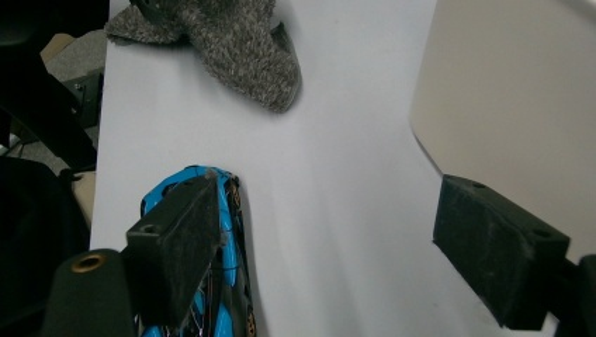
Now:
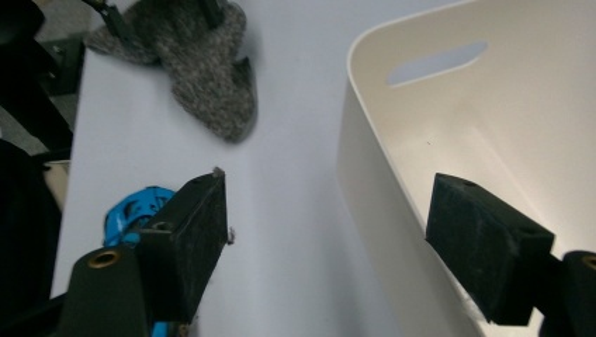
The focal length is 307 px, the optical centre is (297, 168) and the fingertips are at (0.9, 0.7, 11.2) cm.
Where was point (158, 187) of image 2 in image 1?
[198, 166]
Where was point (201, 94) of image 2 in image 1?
[239, 58]
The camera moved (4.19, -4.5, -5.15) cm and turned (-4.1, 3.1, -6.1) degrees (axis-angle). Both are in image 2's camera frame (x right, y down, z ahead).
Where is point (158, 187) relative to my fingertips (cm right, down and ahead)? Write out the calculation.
Match in image 1: (198, 166)
Lens distortion: small
With the camera's turn undone = (198, 166) rotated by (4.1, -3.1, 6.1) degrees = (181, 132)
Shift in y = 132 − 187 = -55 px
Pixels from centre = 132 − 168 = -36 px
Depth = (focal length × move down − pixels from centre × move ahead) / shift = (307 × (-4.5) − (-36) × (-5.15)) / (-55) = (-1381.5 − 185.4) / (-55) = -1566.9 / (-55) = 28.5 cm
Right of the camera = (x − centre x) × depth / focal length = (158 − 297) × 28.5 / 307 = -12.9 cm
Down from the camera = (y − centre y) × depth / focal length = (187 − 168) × 28.5 / 307 = 1.8 cm
From the fingertips = (right, down, depth) − fingertips = (-12.9, 1.8, 28.5) − (0.9, 0.7, 11.2) = (-13.8, 1.1, 17.3) cm
Between the fingers? no
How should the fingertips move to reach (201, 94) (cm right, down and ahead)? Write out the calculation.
Match in image 1: (239, 58)
Lens distortion: small
With the camera's turn undone = (239, 58) rotated by (4.1, -3.1, 6.1) degrees = (233, 24)
Shift in y = 24 − 94 = -70 px
Pixels from centre = 24 − 168 = -144 px
Depth = (focal length × move down − pixels from centre × move ahead) / shift = (307 × (-4.5) − (-144) × (-5.15)) / (-70) = (-1381.5 − 741.6) / (-70) = -2123.1 / (-70) = 30.3 cm
Right of the camera = (x − centre x) × depth / focal length = (201 − 297) × 30.3 / 307 = -9.5 cm
Down from the camera = (y − centre y) × depth / focal length = (94 − 168) × 30.3 / 307 = -7.3 cm
From the fingertips = (right, down, depth) − fingertips = (-9.5, -7.3, 30.3) − (0.9, 0.7, 11.2) = (-10.4, -8.0, 19.1) cm
Between the fingers? no
